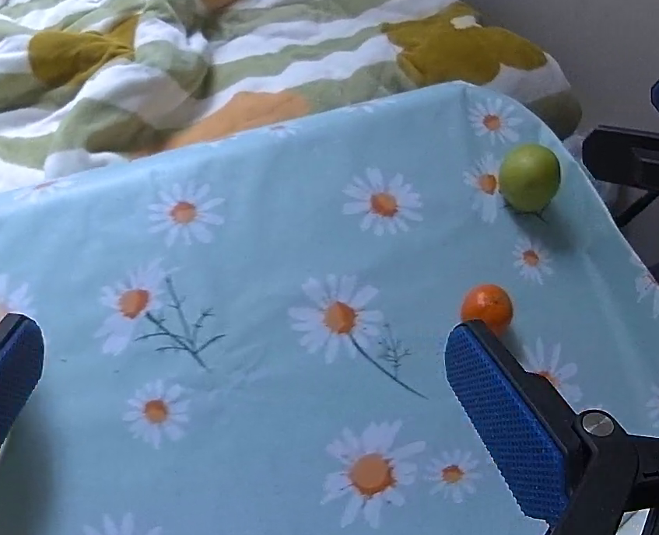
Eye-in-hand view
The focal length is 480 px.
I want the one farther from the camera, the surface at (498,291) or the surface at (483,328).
The surface at (498,291).
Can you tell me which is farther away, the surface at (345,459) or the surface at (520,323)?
The surface at (520,323).
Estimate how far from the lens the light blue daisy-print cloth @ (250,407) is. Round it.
~0.28 m.
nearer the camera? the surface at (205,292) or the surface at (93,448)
The surface at (93,448).
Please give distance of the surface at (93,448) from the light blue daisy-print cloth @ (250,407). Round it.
~0.10 m.
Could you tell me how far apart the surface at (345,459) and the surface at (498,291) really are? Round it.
~0.14 m.
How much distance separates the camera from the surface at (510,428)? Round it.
~0.09 m.
